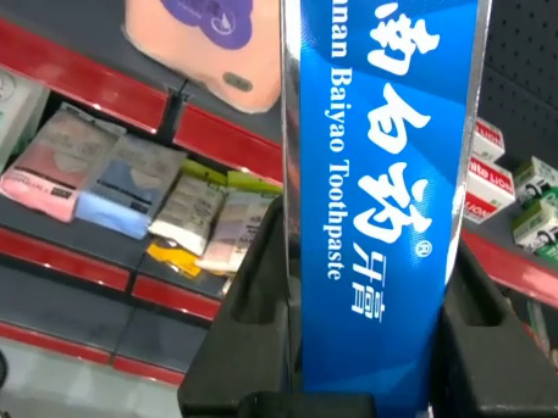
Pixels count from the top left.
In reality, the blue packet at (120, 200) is 4.8 inches wide.
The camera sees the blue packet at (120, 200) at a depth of 27.4 inches.
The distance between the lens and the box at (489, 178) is 16.5 inches.
